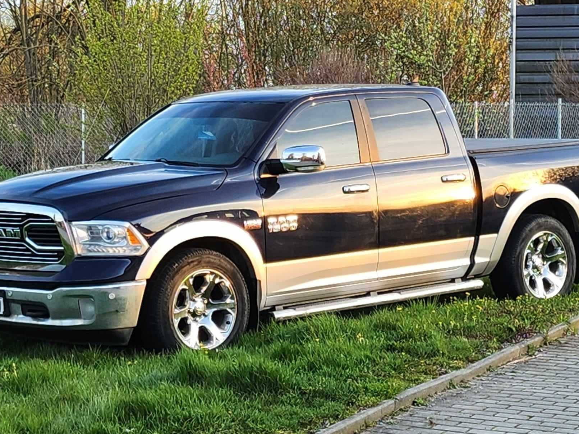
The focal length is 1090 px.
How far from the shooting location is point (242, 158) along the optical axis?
315 inches

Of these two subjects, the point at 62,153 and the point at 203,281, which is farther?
the point at 62,153

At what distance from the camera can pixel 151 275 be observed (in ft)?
23.9

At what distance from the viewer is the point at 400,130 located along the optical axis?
8843mm

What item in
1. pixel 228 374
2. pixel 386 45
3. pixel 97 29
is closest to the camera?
pixel 228 374

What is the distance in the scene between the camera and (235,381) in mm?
6496

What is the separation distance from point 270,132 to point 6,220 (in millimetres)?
2007

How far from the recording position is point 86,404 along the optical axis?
6069 mm

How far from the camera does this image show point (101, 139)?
19.6 metres

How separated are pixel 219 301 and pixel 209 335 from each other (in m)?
0.24

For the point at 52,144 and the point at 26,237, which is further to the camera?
the point at 52,144

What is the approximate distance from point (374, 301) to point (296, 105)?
164cm

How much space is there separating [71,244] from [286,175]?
171cm

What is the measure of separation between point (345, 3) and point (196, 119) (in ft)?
73.6

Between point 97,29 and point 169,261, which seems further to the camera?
point 97,29

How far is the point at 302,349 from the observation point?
720 cm

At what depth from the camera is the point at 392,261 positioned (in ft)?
28.0

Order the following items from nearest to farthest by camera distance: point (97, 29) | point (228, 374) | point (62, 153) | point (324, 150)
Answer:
point (228, 374) < point (324, 150) < point (97, 29) < point (62, 153)

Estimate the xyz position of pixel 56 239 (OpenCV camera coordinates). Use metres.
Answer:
(-1.54, 0.15, 7.25)

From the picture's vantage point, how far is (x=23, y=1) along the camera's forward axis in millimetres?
28022

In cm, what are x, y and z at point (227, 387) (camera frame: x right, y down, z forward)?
(-37, 100, 644)

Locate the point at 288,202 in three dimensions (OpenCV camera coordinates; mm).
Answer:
(-10, -103, 7913)

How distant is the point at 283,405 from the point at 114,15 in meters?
13.3
